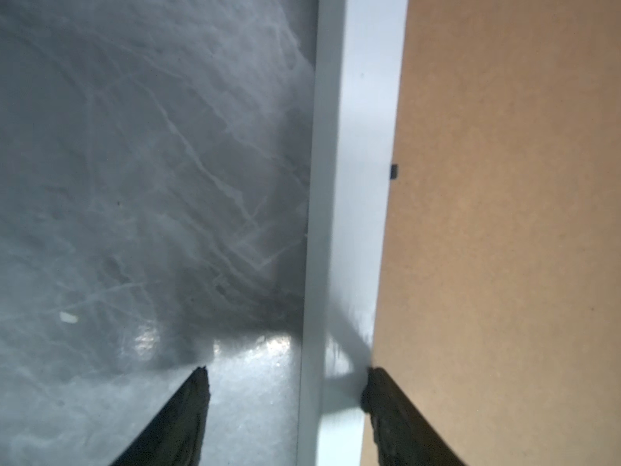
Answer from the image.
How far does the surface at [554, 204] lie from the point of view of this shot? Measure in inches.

Close to 5.1 inches.

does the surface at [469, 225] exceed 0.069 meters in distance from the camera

yes

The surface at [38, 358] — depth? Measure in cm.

Its depth is about 8.4 centimeters.

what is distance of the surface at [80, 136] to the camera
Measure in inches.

The camera is 3.0 inches from the surface at [80, 136].

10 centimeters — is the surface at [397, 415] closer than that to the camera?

yes

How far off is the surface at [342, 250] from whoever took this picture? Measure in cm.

8.2 centimeters.

